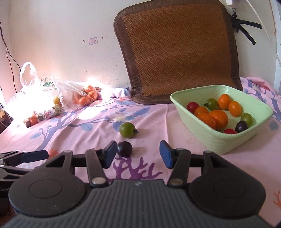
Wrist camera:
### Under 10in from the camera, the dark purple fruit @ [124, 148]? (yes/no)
yes

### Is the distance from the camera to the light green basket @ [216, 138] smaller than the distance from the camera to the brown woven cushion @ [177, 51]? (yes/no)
yes

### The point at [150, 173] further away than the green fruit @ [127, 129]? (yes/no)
no

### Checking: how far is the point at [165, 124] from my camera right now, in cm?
Looks like 25.4cm.

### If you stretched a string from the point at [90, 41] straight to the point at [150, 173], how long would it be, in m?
0.449m

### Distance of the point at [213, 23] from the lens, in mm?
Close to 283mm.

